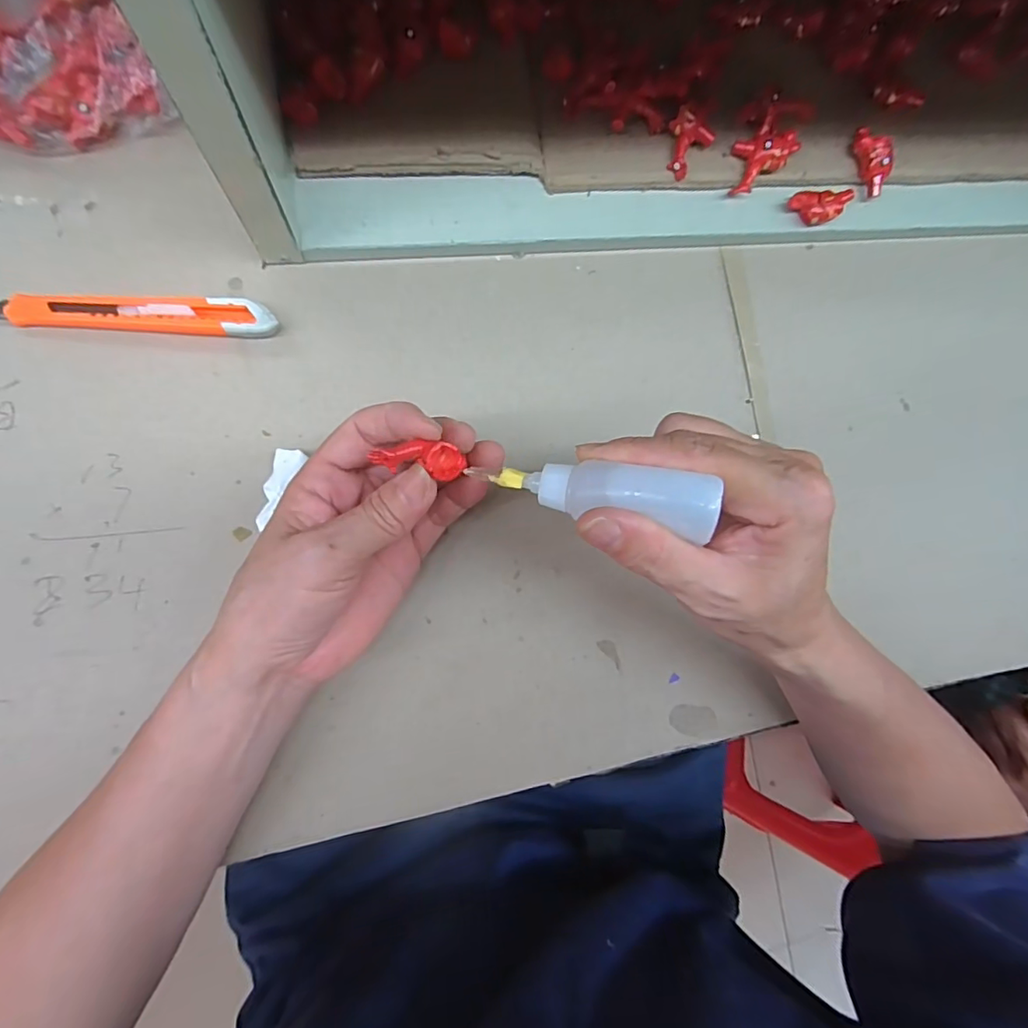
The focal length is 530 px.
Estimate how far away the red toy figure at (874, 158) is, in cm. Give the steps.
Opposite edges: (857, 129), (879, 196)
True size ≈ 4.2 cm
Size in pixels = √((879 - 857)² + (196 - 129)²) = 71 px
Depth = focal length · true size / size in pixels = 530 · 4.2 / 71 = 31.4 cm
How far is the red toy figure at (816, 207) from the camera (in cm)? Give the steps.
Opposite edges: (786, 202), (853, 199)
True size ≈ 4.0 cm
Size in pixels = √((853 - 786)² + (202 - 199)²) = 67 px
Depth = focal length · true size / size in pixels = 530 · 4.0 / 67 = 31.6 cm
